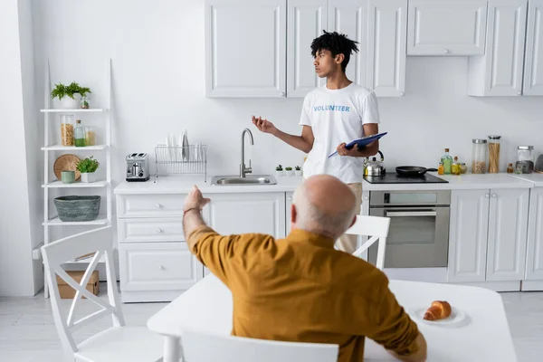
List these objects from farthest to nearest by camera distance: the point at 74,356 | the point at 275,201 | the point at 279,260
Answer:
the point at 275,201 → the point at 74,356 → the point at 279,260

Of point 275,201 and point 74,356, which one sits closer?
point 74,356

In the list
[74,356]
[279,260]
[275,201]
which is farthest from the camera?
[275,201]

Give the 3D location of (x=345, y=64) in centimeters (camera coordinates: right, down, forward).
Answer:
(42, -66, 348)

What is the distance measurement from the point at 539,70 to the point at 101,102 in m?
3.23

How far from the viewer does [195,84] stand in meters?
4.62

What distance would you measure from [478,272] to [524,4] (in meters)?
1.94

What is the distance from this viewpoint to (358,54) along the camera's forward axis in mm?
4340

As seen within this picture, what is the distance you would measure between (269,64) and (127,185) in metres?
1.30

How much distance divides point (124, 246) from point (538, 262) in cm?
297

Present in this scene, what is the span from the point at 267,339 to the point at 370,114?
2.06 metres

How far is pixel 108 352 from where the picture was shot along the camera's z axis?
2.49m

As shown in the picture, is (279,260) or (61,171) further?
(61,171)

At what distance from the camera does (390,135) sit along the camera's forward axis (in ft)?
15.7

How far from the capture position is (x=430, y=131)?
15.8 feet

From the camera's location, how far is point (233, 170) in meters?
4.73

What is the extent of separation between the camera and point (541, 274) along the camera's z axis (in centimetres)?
450

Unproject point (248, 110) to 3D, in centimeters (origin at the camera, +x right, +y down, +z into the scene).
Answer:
(-18, -53, 468)

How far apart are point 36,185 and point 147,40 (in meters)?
1.35

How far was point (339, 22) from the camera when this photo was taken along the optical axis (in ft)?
14.1

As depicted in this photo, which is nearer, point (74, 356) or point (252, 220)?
point (74, 356)

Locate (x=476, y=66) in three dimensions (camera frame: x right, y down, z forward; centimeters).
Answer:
(153, -85, 460)

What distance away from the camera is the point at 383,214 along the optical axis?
4.27 meters
